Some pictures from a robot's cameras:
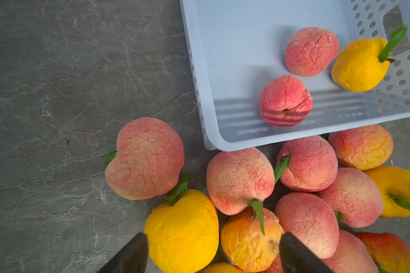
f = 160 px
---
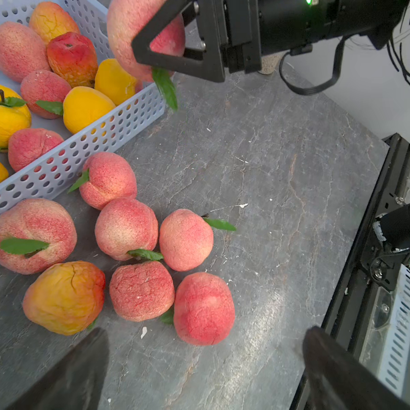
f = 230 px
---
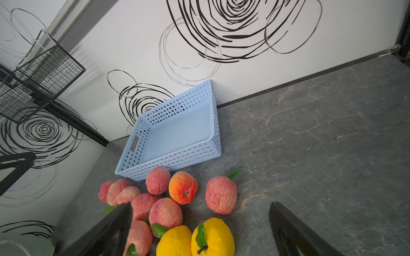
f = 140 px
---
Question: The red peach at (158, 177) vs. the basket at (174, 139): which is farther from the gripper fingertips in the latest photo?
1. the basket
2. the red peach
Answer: 1. the basket

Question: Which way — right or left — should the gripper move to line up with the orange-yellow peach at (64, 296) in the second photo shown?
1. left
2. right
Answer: 1. left

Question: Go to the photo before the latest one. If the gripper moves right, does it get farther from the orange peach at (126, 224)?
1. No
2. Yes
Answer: 2. Yes

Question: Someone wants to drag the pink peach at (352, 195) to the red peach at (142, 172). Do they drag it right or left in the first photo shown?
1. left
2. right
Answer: 1. left

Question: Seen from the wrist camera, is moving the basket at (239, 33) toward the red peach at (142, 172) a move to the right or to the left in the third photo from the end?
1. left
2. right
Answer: 1. left

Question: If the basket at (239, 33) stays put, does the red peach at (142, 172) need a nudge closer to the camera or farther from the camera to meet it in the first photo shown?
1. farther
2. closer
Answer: 1. farther

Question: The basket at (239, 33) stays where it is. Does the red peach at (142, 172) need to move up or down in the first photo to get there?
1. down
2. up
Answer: 2. up

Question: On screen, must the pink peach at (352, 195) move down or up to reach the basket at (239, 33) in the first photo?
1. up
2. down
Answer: 1. up

